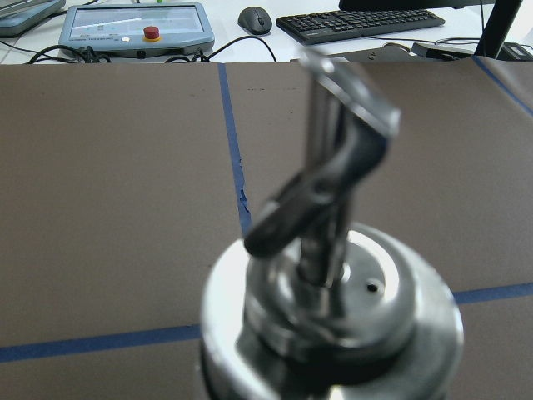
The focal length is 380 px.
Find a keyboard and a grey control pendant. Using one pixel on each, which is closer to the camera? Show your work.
Keyboard: at (366, 24), depth ≈ 94.3 cm
Grey control pendant: at (132, 24), depth ≈ 81.3 cm
Depths: 81.3 < 94.3
Answer: grey control pendant
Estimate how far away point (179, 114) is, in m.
0.444
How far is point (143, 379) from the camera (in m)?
0.232
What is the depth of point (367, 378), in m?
0.139
